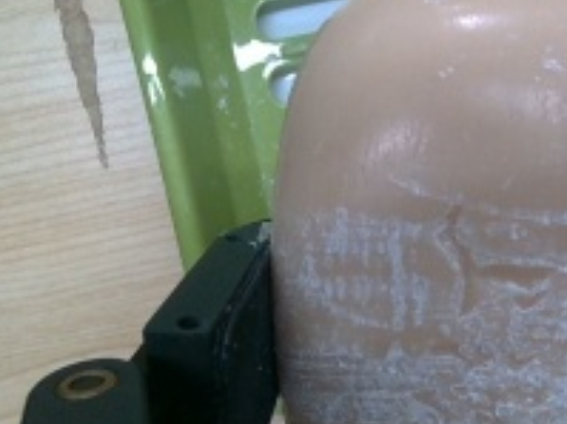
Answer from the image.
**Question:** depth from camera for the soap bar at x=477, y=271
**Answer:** Approx. 0.067 meters.

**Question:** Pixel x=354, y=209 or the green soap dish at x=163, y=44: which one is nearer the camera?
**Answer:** Pixel x=354, y=209.

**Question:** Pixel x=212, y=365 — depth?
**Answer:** Approx. 0.071 meters.

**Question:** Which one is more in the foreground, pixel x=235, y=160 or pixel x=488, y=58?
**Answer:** Pixel x=488, y=58.

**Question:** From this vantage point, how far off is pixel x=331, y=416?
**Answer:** Approx. 0.076 meters.

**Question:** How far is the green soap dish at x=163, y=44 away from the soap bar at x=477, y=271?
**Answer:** Approx. 0.113 meters.

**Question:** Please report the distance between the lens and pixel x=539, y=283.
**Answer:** Approx. 0.066 meters.

